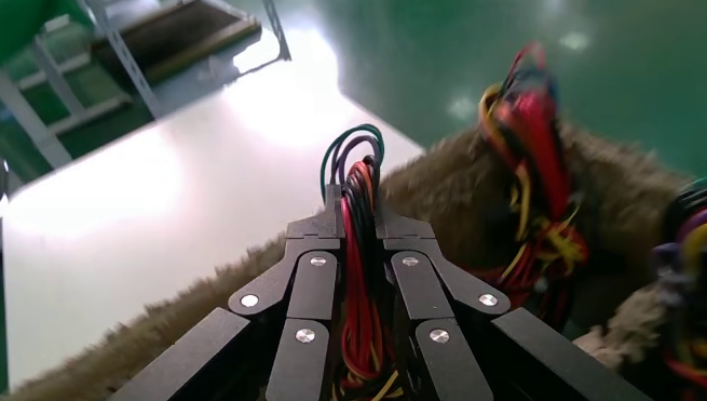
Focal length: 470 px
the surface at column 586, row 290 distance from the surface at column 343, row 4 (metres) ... 2.75
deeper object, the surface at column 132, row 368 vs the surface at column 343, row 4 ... surface at column 343, row 4
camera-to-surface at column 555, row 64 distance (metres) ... 1.95
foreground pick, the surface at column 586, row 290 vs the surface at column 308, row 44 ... surface at column 586, row 290
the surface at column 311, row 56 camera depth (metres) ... 2.36
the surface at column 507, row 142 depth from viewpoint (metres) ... 0.23
